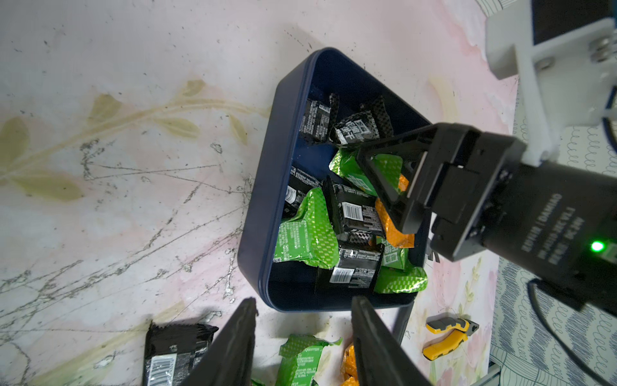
If a printer prints this photo starting from its bottom edge, which of the green packet at 307,243 or the black packet at 176,343 gets printed first?
The black packet

If someone looked at this image through the back of the sheet, on which side of the green packet at 307,243 would they see the black packet at 176,343, right or left?
Right

Pushing the black packet at 176,343 over toward the green packet at 307,243: left or right, camera view?
Right

